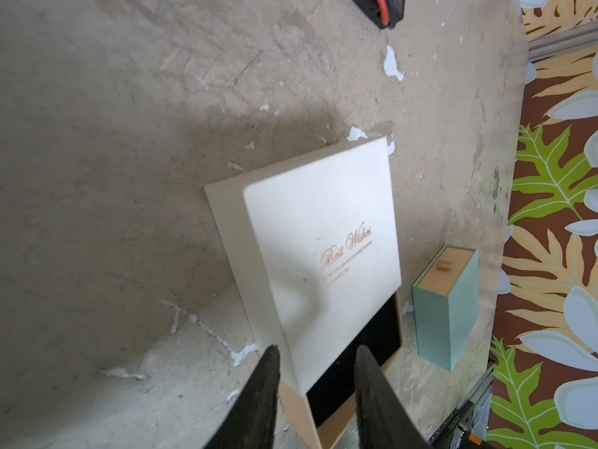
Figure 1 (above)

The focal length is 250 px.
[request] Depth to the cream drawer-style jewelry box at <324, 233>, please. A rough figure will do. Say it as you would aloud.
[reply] eleven centimetres
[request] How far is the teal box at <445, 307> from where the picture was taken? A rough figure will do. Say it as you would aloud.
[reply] twenty-three centimetres
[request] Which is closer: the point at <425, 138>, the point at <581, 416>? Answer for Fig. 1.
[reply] the point at <425, 138>
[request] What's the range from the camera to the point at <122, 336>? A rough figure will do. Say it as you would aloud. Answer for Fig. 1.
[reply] ten centimetres
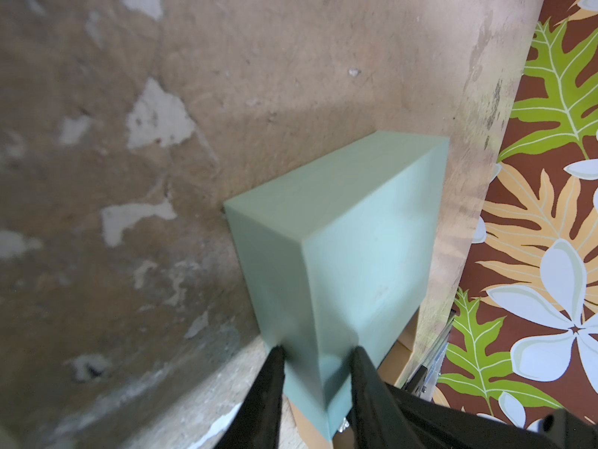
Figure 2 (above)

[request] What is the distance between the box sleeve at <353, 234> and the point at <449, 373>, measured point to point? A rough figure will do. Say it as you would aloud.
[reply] sixty-nine centimetres
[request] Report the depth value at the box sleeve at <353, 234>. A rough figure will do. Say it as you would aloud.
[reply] seven centimetres
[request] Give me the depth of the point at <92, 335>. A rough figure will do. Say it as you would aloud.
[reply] seven centimetres
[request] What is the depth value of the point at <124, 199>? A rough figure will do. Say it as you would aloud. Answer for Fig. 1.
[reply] ten centimetres
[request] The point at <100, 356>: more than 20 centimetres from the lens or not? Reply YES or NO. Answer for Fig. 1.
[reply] NO
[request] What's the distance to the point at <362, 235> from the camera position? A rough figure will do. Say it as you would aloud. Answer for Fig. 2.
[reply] seven centimetres
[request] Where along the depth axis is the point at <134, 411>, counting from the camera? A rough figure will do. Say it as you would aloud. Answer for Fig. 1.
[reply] eleven centimetres
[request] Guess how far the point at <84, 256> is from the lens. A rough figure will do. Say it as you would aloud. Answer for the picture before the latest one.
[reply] nine centimetres
